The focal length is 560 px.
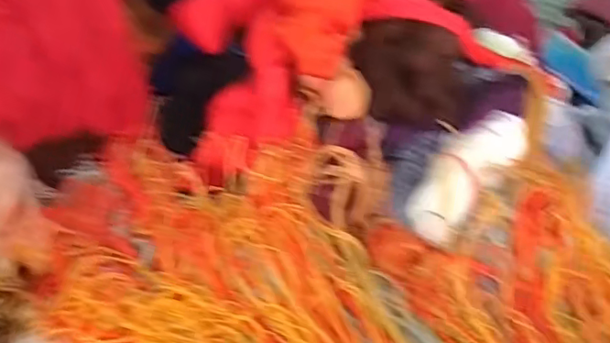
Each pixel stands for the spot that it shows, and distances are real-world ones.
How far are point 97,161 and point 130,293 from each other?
0.511ft

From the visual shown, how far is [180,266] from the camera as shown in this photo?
22.75 inches

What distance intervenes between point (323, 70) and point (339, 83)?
2.2cm

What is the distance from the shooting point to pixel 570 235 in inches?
22.25

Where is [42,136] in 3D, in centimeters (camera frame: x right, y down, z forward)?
(-25.5, -3.4, 54.7)

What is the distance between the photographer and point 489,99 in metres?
0.593

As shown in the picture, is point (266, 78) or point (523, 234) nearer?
point (523, 234)

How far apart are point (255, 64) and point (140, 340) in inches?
12.06

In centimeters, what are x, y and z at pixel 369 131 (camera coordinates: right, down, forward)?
(7.0, -4.3, 60.8)

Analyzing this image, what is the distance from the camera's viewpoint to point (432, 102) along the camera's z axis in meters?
0.594

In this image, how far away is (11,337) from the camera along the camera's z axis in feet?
1.741

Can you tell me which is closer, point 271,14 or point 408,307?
point 408,307

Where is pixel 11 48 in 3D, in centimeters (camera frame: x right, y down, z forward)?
(-26.0, -10.9, 49.9)

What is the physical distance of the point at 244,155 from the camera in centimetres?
61.2

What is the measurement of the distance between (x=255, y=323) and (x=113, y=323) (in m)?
0.139

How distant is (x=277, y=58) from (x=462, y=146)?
21.7cm

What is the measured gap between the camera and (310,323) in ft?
1.738

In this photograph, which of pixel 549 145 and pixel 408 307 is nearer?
pixel 408 307

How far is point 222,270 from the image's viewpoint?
1.865 feet

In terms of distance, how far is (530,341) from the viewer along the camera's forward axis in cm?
52.6

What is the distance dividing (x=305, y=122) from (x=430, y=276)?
0.685 ft
